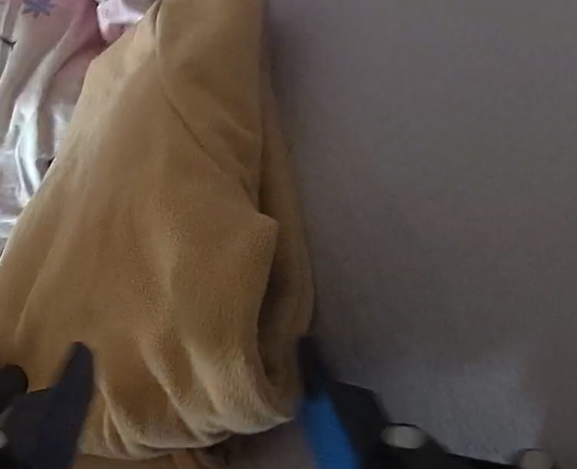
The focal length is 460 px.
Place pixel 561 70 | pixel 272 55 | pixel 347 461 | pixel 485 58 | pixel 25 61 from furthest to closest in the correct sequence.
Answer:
pixel 25 61, pixel 272 55, pixel 485 58, pixel 561 70, pixel 347 461

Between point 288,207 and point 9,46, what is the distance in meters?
0.289

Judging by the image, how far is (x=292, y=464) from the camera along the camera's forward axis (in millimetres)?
125

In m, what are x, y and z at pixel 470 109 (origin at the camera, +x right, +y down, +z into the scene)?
(0.058, -0.037, 0.132)

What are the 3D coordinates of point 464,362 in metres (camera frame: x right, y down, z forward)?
(0.045, 0.031, 0.107)

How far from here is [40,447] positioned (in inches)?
2.74

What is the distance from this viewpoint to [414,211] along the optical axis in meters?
0.134

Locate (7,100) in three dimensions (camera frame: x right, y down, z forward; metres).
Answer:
(-0.223, -0.111, 0.313)

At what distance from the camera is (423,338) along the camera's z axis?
117mm

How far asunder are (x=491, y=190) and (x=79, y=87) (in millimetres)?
311

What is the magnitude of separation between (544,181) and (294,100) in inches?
4.42

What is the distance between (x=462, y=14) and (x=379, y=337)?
4.47 inches

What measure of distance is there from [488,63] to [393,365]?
0.096 metres

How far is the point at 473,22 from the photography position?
0.461 feet

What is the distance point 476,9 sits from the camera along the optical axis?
141mm

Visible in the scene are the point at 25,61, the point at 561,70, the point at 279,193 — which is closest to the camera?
the point at 561,70

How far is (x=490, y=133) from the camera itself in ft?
0.409

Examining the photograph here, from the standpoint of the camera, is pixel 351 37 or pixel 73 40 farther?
pixel 73 40

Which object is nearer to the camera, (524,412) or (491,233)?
(524,412)

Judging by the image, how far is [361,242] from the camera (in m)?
0.142

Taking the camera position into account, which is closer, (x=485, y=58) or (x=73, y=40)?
(x=485, y=58)

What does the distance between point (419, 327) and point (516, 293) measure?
0.091ft

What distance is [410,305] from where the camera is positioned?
123mm
